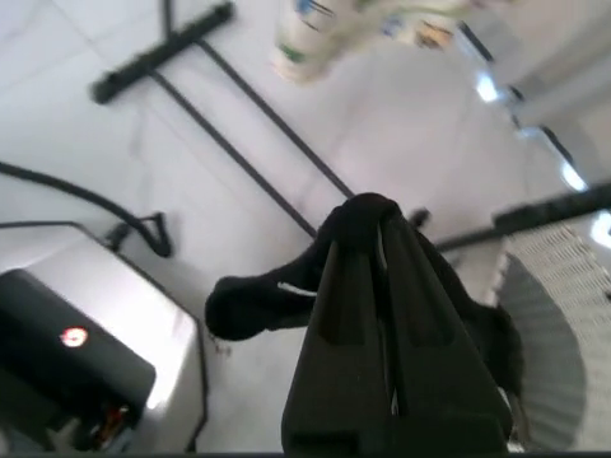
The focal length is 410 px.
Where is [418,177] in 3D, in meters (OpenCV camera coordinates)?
(0.313, -0.143, 1.132)

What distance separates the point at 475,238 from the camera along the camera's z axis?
675 mm

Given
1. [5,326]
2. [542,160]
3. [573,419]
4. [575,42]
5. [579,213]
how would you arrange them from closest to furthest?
[579,213] < [5,326] < [573,419] < [575,42] < [542,160]

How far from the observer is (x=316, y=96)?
108.7 centimetres

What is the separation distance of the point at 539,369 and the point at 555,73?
0.823 meters

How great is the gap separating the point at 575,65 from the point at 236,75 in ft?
2.988

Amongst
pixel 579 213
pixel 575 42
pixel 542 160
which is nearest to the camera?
pixel 579 213

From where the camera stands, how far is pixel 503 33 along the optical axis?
1196 mm

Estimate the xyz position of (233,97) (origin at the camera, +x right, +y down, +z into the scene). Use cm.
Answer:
(-17.3, -32.0, 101.8)

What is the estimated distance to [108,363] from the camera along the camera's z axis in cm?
62.8

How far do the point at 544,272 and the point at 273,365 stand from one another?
1.985ft

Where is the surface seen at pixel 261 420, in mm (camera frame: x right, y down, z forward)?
(-95, 420, 912)

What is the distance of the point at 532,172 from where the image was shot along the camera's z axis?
1.258 metres

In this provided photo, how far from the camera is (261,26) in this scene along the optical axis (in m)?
1.076

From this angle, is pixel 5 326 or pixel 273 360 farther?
pixel 273 360

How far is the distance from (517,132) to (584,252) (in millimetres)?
706

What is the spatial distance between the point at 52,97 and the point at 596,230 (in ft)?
5.140

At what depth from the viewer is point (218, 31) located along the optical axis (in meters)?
1.035

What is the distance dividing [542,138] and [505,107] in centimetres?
16.5

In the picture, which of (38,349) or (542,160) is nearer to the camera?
(38,349)

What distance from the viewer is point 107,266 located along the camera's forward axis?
0.649 meters

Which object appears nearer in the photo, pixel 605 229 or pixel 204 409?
pixel 204 409

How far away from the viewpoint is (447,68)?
1232 mm
